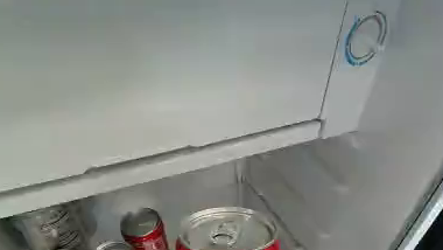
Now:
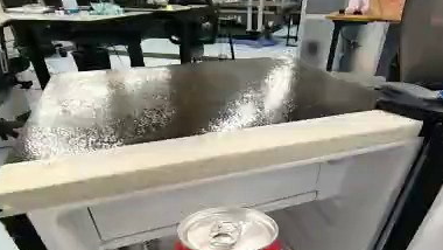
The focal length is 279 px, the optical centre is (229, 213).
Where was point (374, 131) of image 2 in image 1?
out of view
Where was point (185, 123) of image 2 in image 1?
out of view
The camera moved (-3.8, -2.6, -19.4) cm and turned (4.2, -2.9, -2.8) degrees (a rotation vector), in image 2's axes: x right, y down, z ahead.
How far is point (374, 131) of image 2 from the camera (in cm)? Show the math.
Same point in image 1: out of view, so can't triangulate
Depth ≈ 29.8 cm
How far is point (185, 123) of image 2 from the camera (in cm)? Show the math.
Same point in image 1: out of view, so can't triangulate
Depth ≈ 31.6 cm
